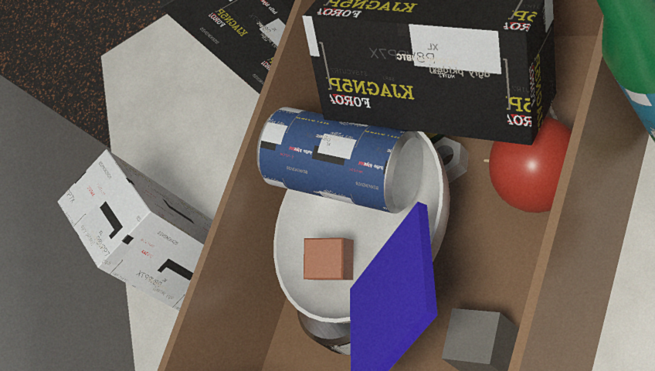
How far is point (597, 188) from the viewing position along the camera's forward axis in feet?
2.46

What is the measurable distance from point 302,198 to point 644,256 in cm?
28.8

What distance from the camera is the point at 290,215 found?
2.941 feet

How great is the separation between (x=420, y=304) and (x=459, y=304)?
6.77 inches

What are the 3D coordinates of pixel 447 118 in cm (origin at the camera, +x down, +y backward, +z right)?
(-5.0, -77.8, 9.0)

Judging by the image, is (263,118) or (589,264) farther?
(263,118)

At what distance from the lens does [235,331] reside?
0.89 m

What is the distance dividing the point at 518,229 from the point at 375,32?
0.21 metres

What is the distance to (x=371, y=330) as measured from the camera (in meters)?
0.74

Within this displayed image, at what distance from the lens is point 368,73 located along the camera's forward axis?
782 mm

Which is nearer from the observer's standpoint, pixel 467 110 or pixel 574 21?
pixel 467 110

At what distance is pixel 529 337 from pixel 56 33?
2.58m

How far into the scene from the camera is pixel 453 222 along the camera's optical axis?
0.88m

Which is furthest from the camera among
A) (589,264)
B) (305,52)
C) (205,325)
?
(305,52)

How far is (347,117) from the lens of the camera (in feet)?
2.69

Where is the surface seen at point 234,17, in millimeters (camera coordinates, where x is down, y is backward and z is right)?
(-158, -982, -88)

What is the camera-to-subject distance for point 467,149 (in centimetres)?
90.9
